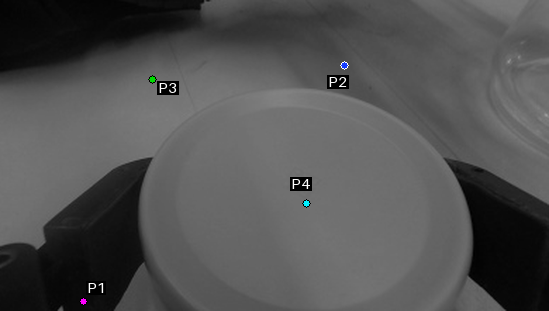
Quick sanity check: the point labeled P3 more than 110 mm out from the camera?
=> yes
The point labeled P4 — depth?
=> 71 mm
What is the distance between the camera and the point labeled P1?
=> 61 mm
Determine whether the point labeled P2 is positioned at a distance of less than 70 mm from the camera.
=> no
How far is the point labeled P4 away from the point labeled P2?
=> 112 mm
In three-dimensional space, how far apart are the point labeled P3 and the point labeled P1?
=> 126 mm
